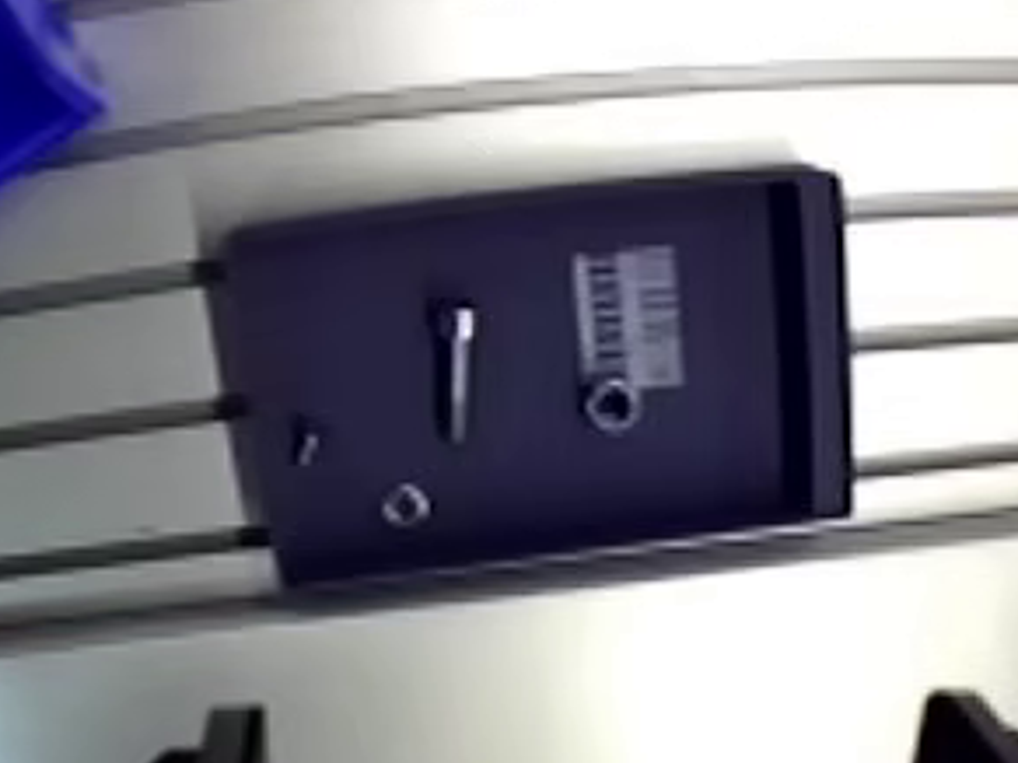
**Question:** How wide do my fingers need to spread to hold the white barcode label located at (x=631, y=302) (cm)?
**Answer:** That'd be about 3.7 cm.

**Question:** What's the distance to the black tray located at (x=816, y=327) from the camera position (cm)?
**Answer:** Roughly 43.9 cm.

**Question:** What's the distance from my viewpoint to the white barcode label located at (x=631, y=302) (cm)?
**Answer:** Roughly 45.7 cm.

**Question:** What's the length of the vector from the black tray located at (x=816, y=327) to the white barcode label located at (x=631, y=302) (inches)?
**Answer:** Straight line: 2.6 in.

